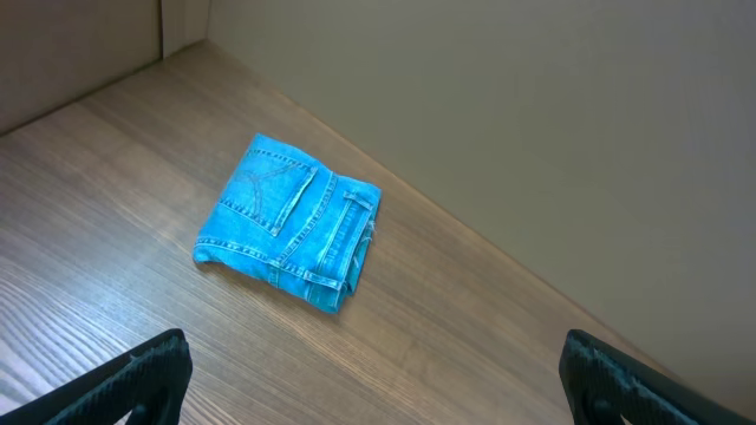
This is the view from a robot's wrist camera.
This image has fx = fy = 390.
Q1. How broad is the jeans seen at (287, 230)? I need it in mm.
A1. I'd say 230 millimetres.

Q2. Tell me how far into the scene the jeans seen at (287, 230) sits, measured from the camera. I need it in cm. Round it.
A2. That's 54 centimetres.

